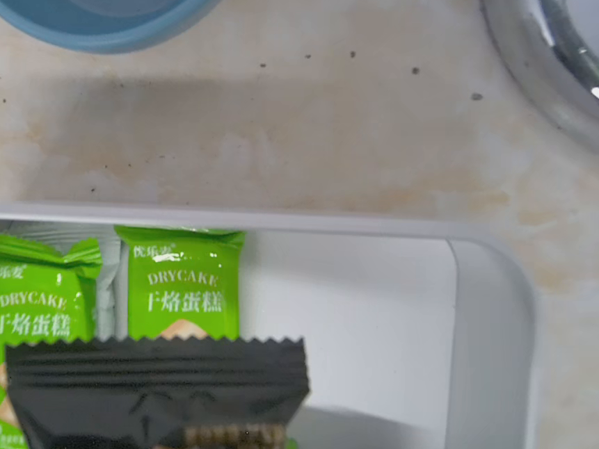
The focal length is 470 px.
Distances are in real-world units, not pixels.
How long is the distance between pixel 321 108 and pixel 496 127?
6.2cm

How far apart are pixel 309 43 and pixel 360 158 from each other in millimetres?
45

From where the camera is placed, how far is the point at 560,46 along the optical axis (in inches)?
6.91

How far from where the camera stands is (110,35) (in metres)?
0.138

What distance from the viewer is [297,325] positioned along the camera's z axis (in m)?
0.195

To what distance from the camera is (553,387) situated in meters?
0.206

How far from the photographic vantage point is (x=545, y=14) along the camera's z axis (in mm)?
176

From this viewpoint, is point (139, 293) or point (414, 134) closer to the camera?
point (139, 293)

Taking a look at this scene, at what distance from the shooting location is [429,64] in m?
0.190

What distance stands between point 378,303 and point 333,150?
0.189ft

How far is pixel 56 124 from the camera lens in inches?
7.07

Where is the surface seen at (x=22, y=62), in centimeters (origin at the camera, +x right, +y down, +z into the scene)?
(-11.7, -6.5, 17.5)

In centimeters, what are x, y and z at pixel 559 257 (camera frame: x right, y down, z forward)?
(8.9, 1.0, 20.1)

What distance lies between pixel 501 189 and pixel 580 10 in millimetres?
59

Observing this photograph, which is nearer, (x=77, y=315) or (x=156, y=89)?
(x=77, y=315)

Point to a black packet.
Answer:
[161, 418]

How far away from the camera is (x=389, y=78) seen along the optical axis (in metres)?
0.189
